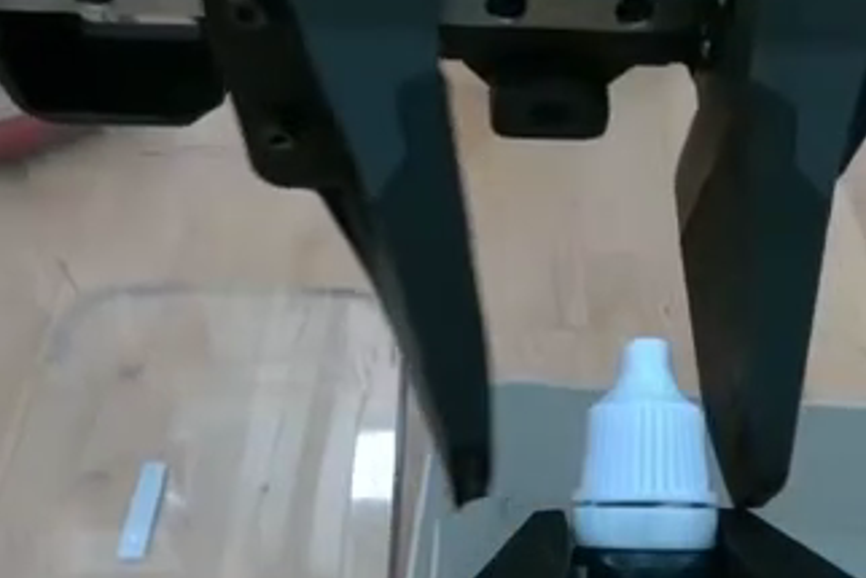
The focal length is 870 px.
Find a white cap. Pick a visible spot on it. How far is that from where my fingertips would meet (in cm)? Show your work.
Where the fingertips would meet: at (636, 540), depth ≈ 11.0 cm
White cap: at (646, 498), depth ≈ 10.0 cm
Forward = object depth - fingertip depth = 10.0 - 11.0 = -1.0 cm
Right of the fingertips ≈ 0.0 cm
Down from the fingertips ≈ -0.6 cm
Distance = √(forward² + right² + down²) = √((-1.0)² + 0.0² + (-0.6)²) = 1.2 cm
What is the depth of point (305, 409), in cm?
35.8
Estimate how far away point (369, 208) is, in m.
0.105
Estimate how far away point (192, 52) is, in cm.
13.5
